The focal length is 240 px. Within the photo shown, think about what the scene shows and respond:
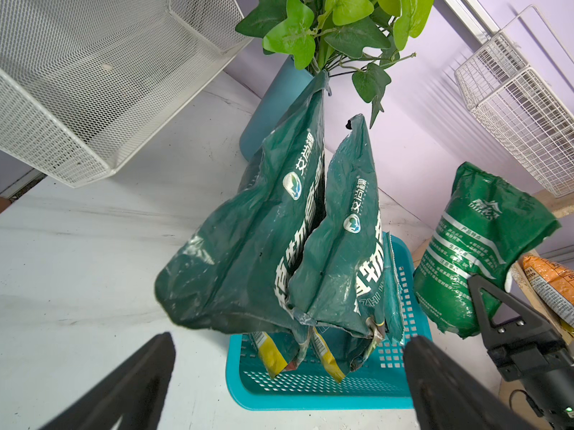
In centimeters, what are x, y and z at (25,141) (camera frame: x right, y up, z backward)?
(-23.2, 6.1, -22.0)

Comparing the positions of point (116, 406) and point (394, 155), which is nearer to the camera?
point (116, 406)

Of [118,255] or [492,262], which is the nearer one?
[492,262]

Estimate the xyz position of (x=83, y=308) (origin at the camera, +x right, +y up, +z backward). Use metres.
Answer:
(-0.235, -0.102, -0.287)

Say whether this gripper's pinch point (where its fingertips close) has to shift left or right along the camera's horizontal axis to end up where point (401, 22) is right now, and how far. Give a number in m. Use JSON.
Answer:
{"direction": "right", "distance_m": 0.107}

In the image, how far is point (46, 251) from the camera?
0.959ft

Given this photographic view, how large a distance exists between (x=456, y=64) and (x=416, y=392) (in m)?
0.593

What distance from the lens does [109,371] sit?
275 millimetres

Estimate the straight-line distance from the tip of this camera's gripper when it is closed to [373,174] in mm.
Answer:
183

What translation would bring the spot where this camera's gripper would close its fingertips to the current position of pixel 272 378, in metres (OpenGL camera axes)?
(-0.019, -0.133, -0.193)

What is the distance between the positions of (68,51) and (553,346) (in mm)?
680

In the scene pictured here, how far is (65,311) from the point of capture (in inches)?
10.95

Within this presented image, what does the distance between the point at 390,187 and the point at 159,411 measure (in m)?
0.739

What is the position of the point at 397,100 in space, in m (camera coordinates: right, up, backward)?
(0.254, 0.246, -0.543)

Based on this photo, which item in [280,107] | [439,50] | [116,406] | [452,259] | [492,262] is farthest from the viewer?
[439,50]

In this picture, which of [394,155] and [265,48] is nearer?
[265,48]

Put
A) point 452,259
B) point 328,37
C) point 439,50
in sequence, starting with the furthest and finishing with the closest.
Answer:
1. point 439,50
2. point 452,259
3. point 328,37

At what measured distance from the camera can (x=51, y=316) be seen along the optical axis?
27.1 cm

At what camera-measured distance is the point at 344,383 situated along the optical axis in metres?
0.324

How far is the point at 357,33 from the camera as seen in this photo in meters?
0.241

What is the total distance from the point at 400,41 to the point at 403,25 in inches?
0.53

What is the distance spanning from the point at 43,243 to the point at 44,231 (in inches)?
0.59

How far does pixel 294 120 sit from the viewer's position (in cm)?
19.1

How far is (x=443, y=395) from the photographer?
2.92 inches

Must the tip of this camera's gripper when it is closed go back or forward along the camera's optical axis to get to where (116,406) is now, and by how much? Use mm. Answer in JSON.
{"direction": "back", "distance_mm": 28}

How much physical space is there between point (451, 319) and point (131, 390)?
367 mm

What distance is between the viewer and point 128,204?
0.358m
